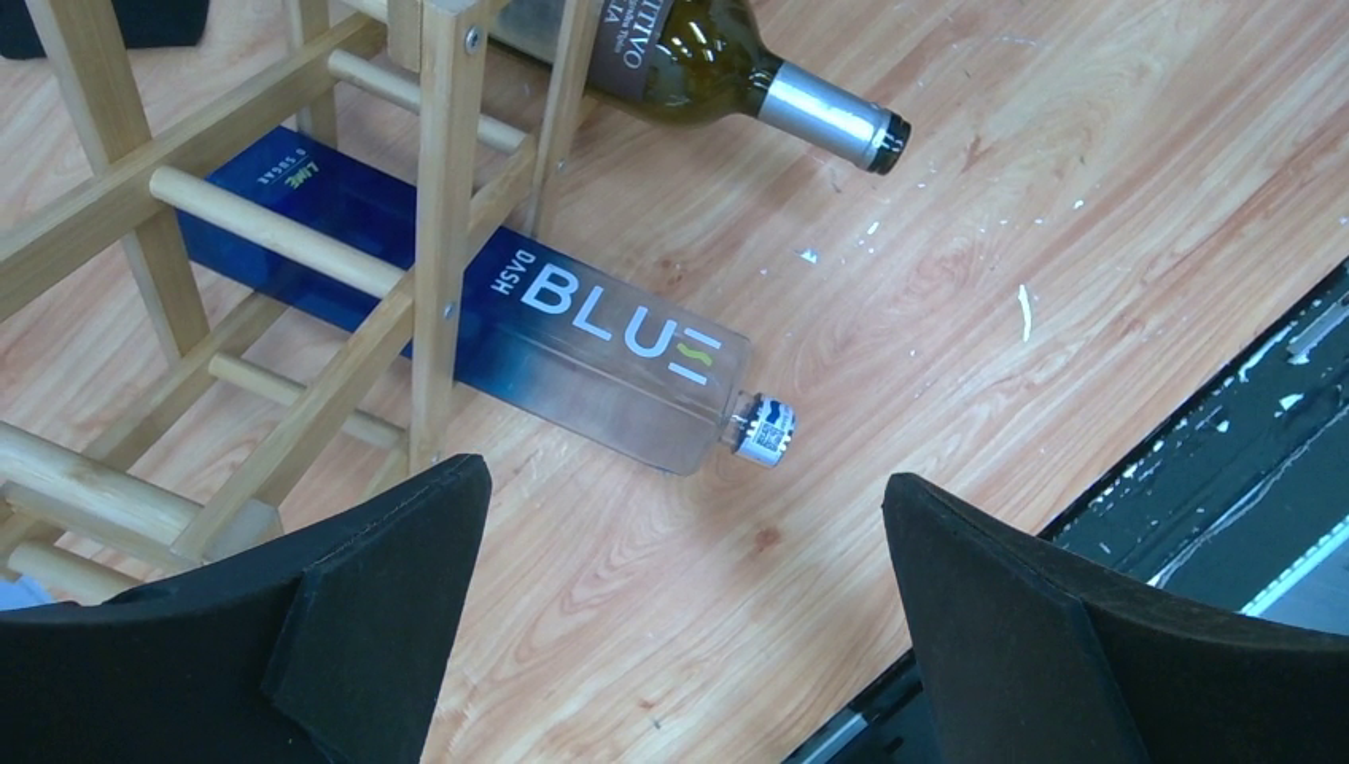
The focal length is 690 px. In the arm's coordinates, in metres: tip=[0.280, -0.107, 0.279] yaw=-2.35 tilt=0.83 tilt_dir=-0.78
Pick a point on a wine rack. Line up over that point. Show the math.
Wine rack: pixel (446, 191)
Spot straight below the gripper: (687, 415)
Gap right in the image ≈ -0.073 m
Gap up in the image ≈ 0.074 m
Image right, in the arm's axes = (cos(yaw), sin(yaw)) = (cos(-2.35), sin(-2.35)) = (-0.703, -0.711)
Image up, in the arm's axes = (-sin(yaw), cos(yaw)) = (0.711, -0.703)
Move = gap right × image right + gap up × image up = -0.073 × (-0.703, -0.711) + 0.074 × (0.711, -0.703) = (0.104, 0.000) m
Target = tip + move = (0.280, -0.107) + (0.104, 0.000) = (0.384, -0.107) m
Distance to move = √(0.104² + 0.000²) = 0.104 m
Already lined up (within 0.02 m)? 0.104 ≥ 0.02, so no
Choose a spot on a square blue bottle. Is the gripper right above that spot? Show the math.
Square blue bottle: pixel (605, 343)
Spot straight below the gripper: (687, 415)
Gap right in the image ≈ -0.037 m
Gap up in the image ≈ 0.032 m
Image right, in the arm's axes = (cos(yaw), sin(yaw)) = (cos(-2.35), sin(-2.35)) = (-0.703, -0.711)
Image up, in the arm's axes = (-sin(yaw), cos(yaw)) = (0.711, -0.703)
Move = gap right × image right + gap up × image up = -0.037 × (-0.703, -0.711) + 0.032 × (0.711, -0.703) = (0.049, 0.004) m
Target = tip + move = (0.280, -0.107) + (0.049, 0.004) = (0.329, -0.103) m
Distance to move = √(0.049² + 0.004²) = 0.049 m
Lined up (within 0.02 m)? 0.049 ≥ 0.02, so no
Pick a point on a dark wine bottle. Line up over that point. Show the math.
Dark wine bottle: pixel (716, 64)
Spot straight below the gripper: (687, 415)
Gap right in the image ≈ 0.010 m
Gap up in the image ≈ 0.156 m
Image right, in the arm's axes = (cos(yaw), sin(yaw)) = (cos(-2.35), sin(-2.35)) = (-0.703, -0.711)
Image up, in the arm's axes = (-sin(yaw), cos(yaw)) = (0.711, -0.703)
Move = gap right × image right + gap up × image up = 0.010 × (-0.703, -0.711) + 0.156 × (0.711, -0.703) = (0.104, -0.117) m
Target = tip + move = (0.280, -0.107) + (0.104, -0.117) = (0.384, -0.224) m
Distance to move = √(0.104² + (-0.117)²) = 0.157 m
Already lined up (within 0.02 m)? 0.157 ≥ 0.02, so no
